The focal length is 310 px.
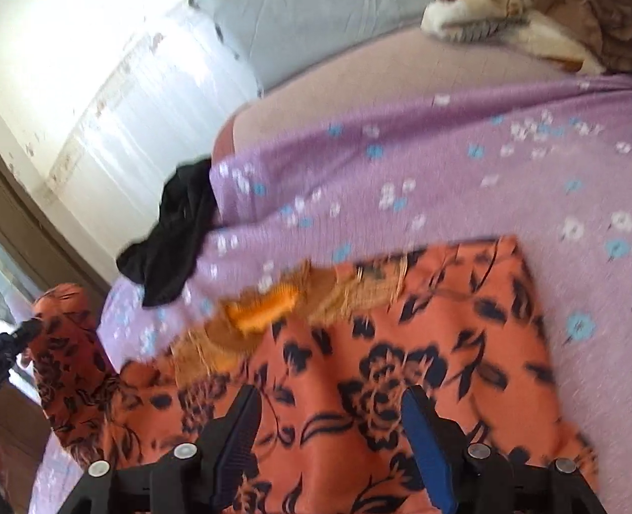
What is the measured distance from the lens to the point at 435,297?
20.6cm

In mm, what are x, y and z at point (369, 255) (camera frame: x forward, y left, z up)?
(315, -54, 2)

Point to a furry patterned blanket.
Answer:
(514, 7)

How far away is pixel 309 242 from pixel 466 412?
0.299 m

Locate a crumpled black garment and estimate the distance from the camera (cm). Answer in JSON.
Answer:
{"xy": [175, 234], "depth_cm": 58.8}

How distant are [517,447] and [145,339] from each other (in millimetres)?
538

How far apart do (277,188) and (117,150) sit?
72.3cm

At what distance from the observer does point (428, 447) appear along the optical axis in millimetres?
74

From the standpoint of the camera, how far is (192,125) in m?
0.799

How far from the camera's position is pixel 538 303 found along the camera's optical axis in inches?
6.76

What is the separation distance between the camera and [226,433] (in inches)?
3.08

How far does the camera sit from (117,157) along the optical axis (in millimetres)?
873

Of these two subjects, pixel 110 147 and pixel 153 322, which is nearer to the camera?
pixel 153 322

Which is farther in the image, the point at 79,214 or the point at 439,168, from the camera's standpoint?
the point at 79,214

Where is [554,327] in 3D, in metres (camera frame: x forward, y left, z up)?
(0.153, -0.154, -0.039)

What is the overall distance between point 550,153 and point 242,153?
1.598ft

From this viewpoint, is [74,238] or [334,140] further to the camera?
[74,238]

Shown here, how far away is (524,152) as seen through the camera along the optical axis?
0.312m

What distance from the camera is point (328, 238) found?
0.386m
